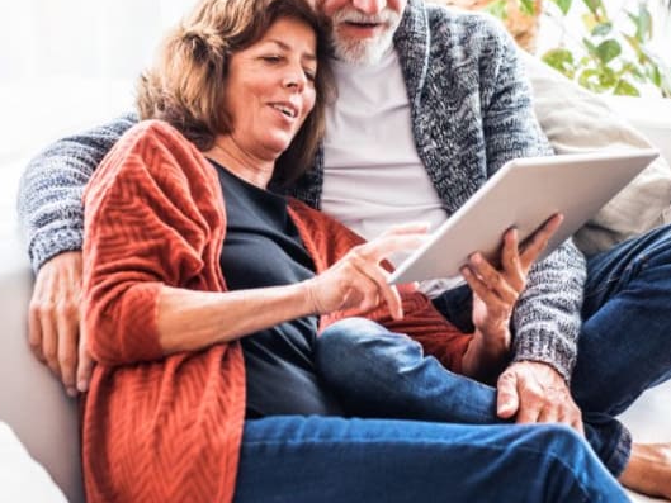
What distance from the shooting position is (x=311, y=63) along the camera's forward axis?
2062 mm

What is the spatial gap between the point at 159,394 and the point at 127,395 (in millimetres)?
38

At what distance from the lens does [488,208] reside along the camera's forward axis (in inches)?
67.6

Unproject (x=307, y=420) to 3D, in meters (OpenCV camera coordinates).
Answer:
(-0.03, 0.19, 1.70)

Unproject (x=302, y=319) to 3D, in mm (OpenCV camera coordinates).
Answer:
(-41, 86, 1916)

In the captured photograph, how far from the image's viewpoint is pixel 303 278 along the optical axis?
197 centimetres

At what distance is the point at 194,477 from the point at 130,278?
0.81 ft

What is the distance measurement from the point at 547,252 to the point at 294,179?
0.39 m

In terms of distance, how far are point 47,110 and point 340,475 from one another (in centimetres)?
122

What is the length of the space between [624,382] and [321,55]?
617 millimetres

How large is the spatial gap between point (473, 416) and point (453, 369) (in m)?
0.23

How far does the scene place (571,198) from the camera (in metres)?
1.88

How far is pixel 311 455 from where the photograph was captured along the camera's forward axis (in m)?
1.65

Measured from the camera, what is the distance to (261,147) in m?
2.02

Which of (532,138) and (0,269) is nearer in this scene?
(0,269)

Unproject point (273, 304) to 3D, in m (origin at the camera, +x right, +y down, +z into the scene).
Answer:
(-0.07, 0.06, 1.75)

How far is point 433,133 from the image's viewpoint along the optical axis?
2.24 meters

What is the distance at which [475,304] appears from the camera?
6.80 feet

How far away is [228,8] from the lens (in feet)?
6.64

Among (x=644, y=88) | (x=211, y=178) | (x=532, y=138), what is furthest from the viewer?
(x=644, y=88)

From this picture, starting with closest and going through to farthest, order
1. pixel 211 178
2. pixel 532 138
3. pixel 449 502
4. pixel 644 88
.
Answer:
pixel 449 502 → pixel 211 178 → pixel 532 138 → pixel 644 88

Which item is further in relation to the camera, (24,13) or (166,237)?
(24,13)

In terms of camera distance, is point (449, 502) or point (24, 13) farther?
point (24, 13)
